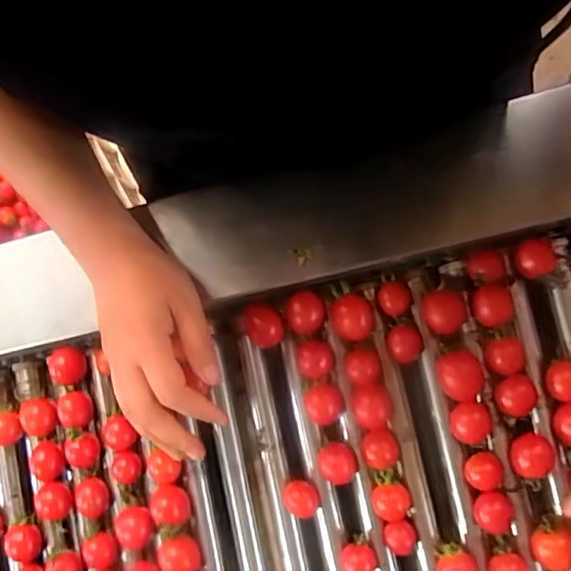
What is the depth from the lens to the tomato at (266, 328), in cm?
45.0
